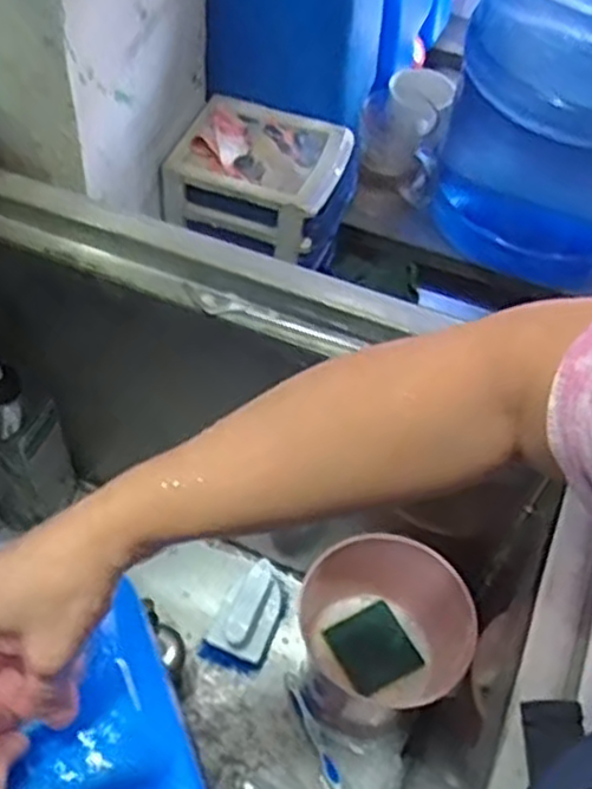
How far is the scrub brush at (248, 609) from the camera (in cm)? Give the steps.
Edges: (266, 560), (210, 662)
Real size across the view ~ 12.0 cm
Size in the image = sqrt((266 - 210)**2 + (662 - 560)**2) = 116 px
Focal length ~ 840 px
Depth = focal length * real size / size in the image = 840 * 12.0 / 116 = 86.9 cm
